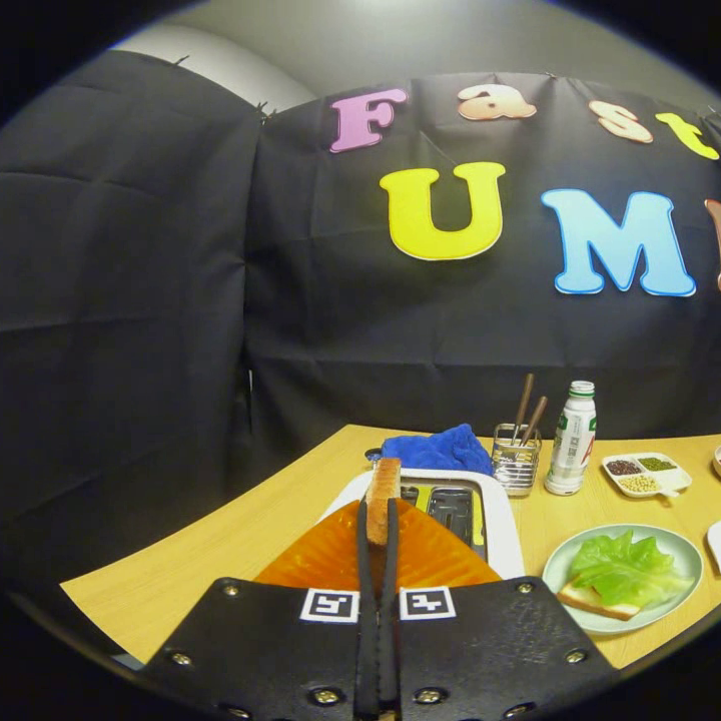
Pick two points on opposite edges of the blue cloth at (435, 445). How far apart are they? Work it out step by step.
Actual size ≈ 16.8 cm
Endpoints: (384, 440), (486, 450)
Size in the image = √((486 − 384)² + (450 − 440)²) = 102 px
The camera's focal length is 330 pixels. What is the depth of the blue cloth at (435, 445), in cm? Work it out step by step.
Depth = focal length × actual size ÷ size in the image = 330 × 16.8 ÷ 102 = 54.4 cm
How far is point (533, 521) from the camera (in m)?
0.378
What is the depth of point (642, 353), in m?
0.550
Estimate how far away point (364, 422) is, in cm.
83.2
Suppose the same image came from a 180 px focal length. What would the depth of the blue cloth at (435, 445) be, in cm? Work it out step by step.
Depth = focal length × actual size ÷ size in the image = 180 × 16.8 ÷ 102 = 29.6 cm
